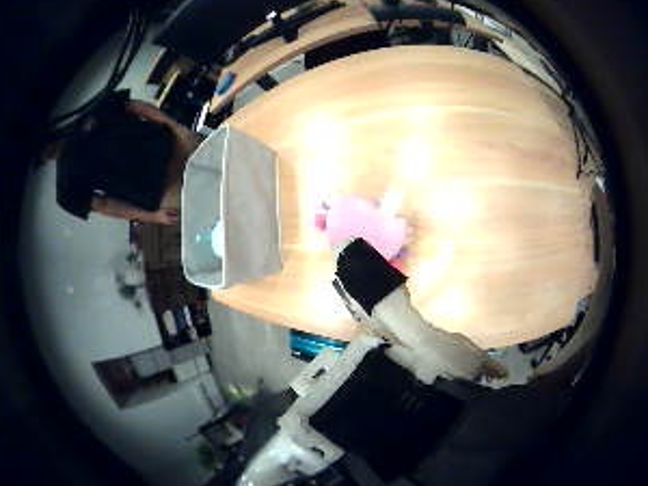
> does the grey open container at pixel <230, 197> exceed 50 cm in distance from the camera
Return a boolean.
False
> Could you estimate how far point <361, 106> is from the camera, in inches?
11.4 in.
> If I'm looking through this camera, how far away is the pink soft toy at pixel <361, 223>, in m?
0.234 m.
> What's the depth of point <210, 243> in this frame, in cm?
42.0 cm.
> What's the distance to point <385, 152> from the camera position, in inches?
11.0 in.
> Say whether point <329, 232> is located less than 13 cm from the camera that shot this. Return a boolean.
False
